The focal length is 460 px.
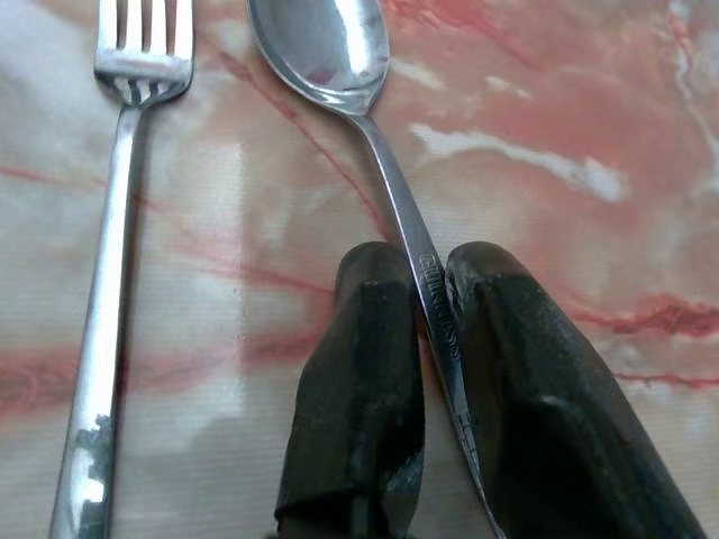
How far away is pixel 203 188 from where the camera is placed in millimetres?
103

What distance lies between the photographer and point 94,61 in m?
0.106

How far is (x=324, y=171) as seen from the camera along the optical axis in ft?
0.372

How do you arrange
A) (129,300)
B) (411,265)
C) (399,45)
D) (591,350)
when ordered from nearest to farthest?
(591,350), (129,300), (411,265), (399,45)

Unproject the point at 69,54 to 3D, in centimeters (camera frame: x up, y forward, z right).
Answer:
(5.0, 10.6, -6.8)

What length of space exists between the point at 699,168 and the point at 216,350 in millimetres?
178

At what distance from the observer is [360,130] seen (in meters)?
0.122

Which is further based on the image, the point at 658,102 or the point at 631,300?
the point at 658,102

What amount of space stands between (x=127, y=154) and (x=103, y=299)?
0.109ft

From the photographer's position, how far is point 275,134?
114 millimetres

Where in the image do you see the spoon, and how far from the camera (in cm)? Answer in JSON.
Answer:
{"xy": [338, 49], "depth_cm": 12.8}

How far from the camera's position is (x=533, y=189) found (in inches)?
5.17

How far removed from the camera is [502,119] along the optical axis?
0.140 m

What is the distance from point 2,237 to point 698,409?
0.168 m

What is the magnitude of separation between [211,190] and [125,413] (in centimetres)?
5.0

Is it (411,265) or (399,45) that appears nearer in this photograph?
(411,265)

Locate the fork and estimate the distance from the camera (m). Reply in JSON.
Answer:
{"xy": [118, 179], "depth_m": 0.095}

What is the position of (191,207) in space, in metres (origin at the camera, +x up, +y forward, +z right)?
(0.013, 0.100, -0.037)

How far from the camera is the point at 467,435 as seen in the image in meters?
0.092
